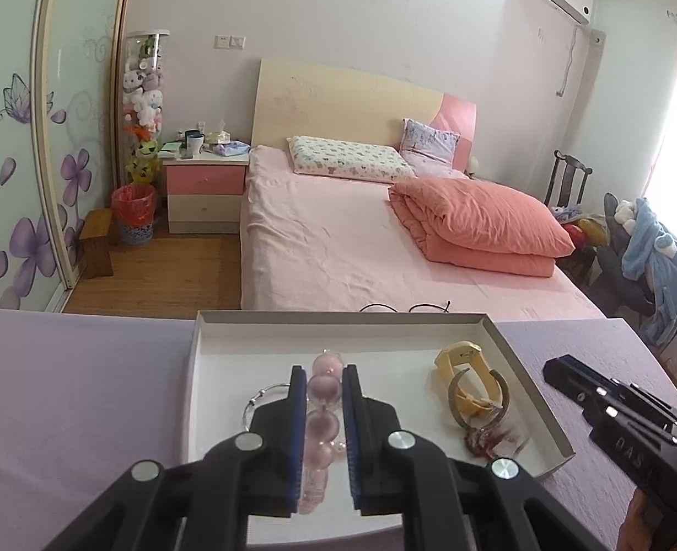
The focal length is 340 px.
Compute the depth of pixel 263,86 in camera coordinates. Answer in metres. It's 1.71 metres away.
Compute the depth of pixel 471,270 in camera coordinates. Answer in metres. It's 1.22 metres away.
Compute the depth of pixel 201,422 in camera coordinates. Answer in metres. It's 0.24 metres away.
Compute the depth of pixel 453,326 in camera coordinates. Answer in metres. It's 0.38 metres away.
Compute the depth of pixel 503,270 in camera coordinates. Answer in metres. It's 1.22 metres away.
